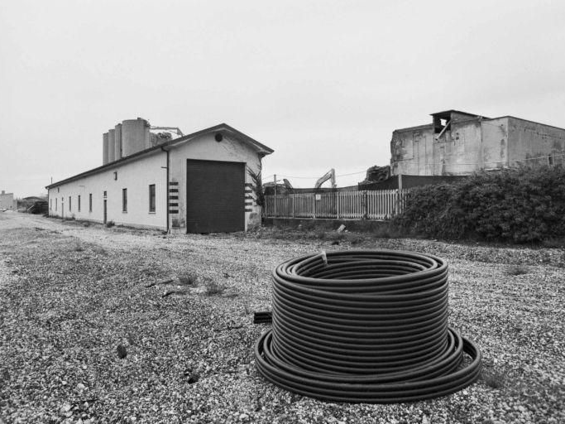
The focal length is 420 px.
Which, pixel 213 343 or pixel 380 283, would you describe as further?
pixel 213 343

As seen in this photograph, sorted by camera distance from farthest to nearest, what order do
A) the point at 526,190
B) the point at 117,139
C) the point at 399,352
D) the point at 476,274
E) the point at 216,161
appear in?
the point at 117,139
the point at 216,161
the point at 526,190
the point at 476,274
the point at 399,352

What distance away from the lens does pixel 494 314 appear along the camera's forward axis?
14.4 feet

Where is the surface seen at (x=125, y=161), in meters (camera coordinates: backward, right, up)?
(-22.26, -8.31, 2.69)

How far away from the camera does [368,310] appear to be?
2.84 metres

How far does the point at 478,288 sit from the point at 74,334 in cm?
498

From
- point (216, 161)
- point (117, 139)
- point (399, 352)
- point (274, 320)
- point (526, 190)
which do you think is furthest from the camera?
point (117, 139)

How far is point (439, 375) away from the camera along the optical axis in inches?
114

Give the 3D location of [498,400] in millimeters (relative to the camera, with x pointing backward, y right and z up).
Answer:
(-2615, 1372, -1196)

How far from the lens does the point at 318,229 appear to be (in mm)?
15315

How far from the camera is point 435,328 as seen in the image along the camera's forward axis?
3.00 m

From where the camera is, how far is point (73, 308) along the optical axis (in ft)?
17.0

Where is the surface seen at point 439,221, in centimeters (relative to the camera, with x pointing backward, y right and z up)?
(-1122, 427, -26)

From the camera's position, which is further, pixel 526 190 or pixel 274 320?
pixel 526 190

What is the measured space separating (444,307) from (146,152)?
59.6ft

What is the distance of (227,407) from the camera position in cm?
270

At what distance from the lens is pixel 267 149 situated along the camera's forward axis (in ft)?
63.1

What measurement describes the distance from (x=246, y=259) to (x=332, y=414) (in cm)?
668

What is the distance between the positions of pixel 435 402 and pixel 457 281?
3.91 meters

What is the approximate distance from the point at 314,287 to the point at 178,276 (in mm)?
4487

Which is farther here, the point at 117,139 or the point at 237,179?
the point at 117,139

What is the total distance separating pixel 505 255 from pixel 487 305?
446cm

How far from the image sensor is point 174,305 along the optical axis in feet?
17.1
